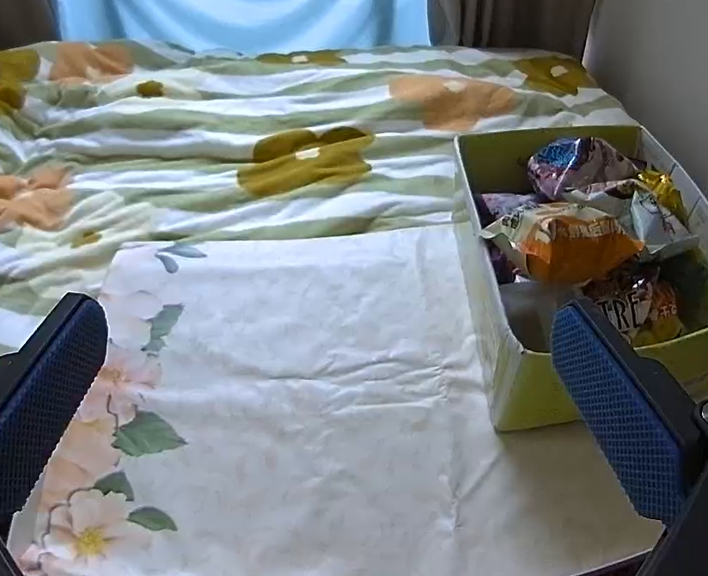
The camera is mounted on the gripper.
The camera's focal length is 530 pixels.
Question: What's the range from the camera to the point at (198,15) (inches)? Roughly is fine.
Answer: Around 60 inches.

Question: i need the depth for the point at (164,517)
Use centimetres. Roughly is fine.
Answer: Around 41 centimetres.

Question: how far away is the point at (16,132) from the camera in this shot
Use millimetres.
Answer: Around 1069 millimetres.

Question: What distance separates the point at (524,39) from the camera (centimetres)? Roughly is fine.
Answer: Around 156 centimetres.

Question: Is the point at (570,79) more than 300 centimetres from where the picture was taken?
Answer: Nope.

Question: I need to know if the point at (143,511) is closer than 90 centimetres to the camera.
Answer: Yep.

